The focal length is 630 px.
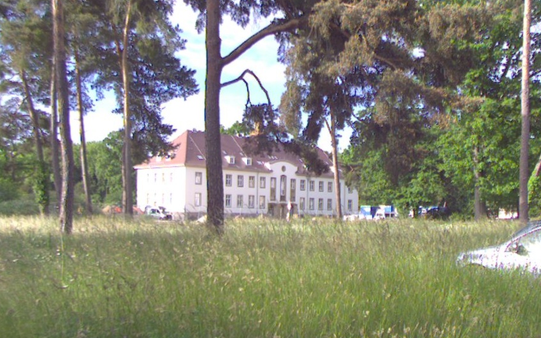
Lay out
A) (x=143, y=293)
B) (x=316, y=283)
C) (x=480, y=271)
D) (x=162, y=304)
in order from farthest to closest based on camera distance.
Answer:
(x=480, y=271) > (x=316, y=283) > (x=162, y=304) > (x=143, y=293)

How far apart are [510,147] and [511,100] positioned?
4.29 metres

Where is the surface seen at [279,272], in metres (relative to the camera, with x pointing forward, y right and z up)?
(5.79, 0.08, -0.93)

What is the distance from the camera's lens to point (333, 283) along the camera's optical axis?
19.7 ft

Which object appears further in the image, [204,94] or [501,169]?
[501,169]

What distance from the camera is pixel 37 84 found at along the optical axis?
48.4m

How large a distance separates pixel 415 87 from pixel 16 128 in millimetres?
50867

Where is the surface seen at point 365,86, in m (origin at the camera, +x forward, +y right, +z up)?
(15.10, 2.25, 1.87)

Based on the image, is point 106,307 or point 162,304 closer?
point 106,307

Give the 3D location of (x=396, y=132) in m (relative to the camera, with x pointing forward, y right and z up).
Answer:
(14.45, 2.87, 0.79)

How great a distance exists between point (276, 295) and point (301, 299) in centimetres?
26

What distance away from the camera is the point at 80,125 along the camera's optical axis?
48487 millimetres

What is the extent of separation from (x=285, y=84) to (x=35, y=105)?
4944cm

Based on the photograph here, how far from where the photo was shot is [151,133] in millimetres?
52598

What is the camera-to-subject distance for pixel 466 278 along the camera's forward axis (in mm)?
6822

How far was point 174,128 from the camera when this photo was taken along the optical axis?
5594 centimetres

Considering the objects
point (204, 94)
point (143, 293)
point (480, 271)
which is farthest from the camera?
point (204, 94)

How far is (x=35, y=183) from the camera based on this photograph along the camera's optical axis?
51.0 m

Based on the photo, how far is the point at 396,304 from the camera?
5626 mm

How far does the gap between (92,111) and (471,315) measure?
50362mm

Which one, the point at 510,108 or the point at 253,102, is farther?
the point at 510,108

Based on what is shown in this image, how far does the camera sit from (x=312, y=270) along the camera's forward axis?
247 inches

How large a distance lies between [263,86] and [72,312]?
10.9 metres
